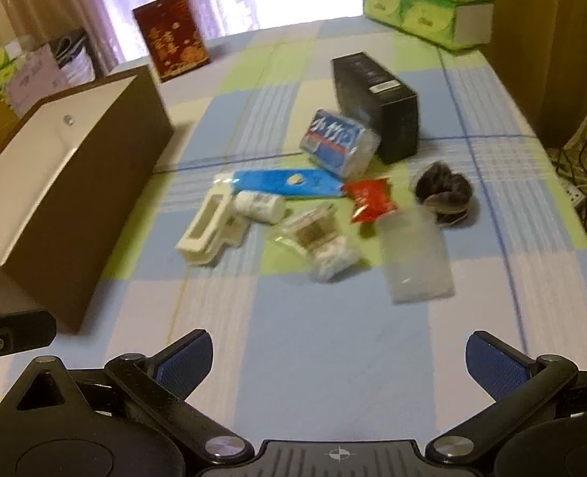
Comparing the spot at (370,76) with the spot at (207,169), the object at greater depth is the spot at (207,169).
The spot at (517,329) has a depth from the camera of 25.5 cm.
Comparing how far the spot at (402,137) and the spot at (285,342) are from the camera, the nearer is the spot at (285,342).
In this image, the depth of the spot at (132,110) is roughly 43.3 cm.
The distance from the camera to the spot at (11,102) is 97.9 cm.
